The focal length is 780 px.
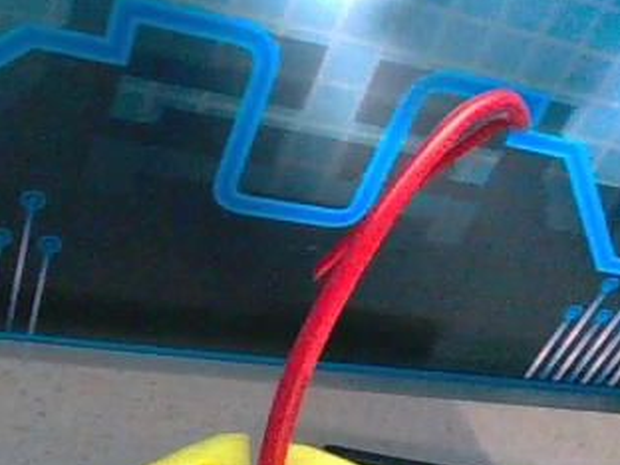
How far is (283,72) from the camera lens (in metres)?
0.539

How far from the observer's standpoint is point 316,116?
568 mm

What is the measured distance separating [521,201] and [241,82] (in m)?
0.274

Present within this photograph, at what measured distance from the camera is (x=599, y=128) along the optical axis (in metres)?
0.636

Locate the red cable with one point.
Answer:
(305,340)

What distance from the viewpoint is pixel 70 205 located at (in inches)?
22.25

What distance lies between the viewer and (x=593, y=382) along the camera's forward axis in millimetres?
860

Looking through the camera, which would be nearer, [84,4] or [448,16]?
[84,4]

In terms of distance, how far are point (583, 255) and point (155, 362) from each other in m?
0.397

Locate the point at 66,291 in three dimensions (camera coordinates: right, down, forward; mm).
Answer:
(-198, 47, 617)

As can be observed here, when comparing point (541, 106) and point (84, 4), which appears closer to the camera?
point (84, 4)

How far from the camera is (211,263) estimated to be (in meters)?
0.632

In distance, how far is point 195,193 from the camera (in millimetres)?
585

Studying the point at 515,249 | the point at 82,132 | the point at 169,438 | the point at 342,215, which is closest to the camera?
the point at 82,132

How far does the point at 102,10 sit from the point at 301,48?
0.136 m

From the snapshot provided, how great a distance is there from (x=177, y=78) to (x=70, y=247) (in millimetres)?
166

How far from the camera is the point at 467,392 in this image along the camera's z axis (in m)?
0.775

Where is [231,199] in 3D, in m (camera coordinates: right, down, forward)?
(-0.061, -0.026, 0.597)
